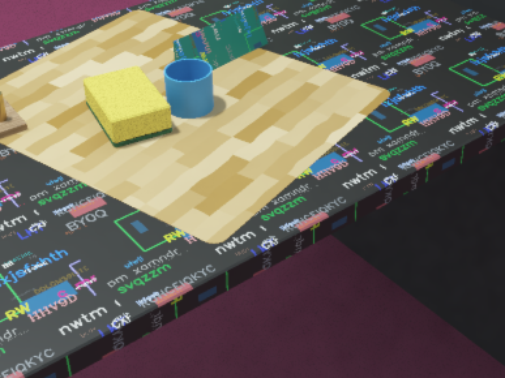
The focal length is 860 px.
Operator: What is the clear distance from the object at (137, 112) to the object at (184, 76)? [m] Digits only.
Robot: 0.01
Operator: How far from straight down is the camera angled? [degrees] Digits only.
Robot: 53
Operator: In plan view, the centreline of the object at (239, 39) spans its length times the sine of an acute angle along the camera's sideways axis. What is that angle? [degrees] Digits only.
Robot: 46
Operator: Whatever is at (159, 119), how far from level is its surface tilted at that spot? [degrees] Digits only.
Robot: 90
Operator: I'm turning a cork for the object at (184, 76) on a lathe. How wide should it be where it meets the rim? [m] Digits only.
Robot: 0.05
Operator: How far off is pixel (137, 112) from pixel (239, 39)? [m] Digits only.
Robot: 0.24
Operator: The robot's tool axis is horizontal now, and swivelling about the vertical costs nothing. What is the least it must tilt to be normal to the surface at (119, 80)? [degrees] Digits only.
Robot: 90
